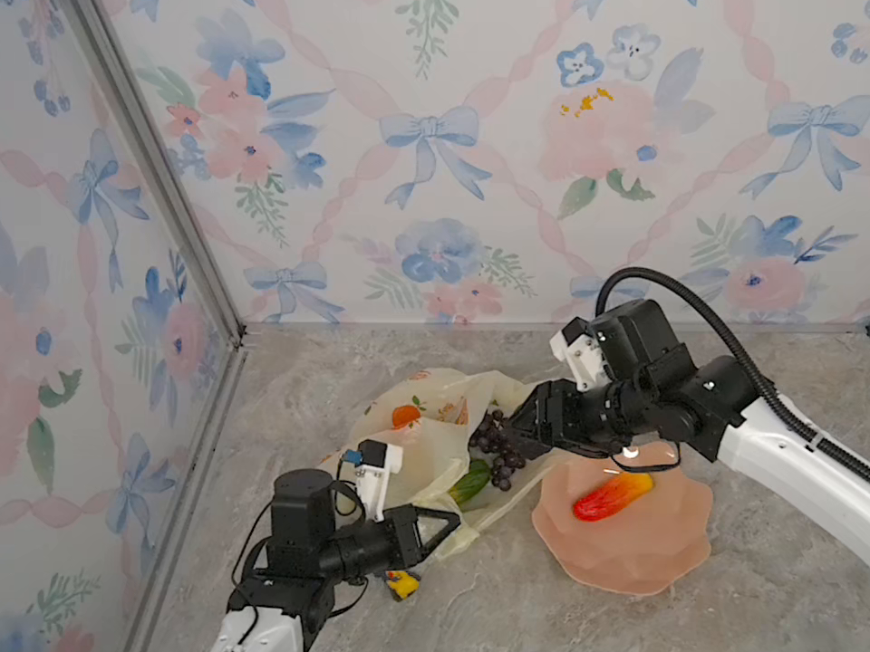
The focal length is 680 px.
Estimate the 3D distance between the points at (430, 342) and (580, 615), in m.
0.565
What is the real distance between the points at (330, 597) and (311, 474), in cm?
12.3
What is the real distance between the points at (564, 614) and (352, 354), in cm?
59.5
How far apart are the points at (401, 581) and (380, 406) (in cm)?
26.0
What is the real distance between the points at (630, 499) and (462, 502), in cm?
24.6
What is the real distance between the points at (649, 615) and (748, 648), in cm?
13.1
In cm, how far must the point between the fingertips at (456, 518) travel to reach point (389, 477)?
10.4
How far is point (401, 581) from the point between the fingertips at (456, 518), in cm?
15.9
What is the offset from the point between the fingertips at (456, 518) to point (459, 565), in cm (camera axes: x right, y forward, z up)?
-0.9, 13.3, -8.9
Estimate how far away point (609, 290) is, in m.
0.699
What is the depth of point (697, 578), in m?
0.940
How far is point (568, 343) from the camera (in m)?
0.750
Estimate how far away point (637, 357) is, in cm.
62.5
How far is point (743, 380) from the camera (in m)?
0.576
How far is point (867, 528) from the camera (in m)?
0.487
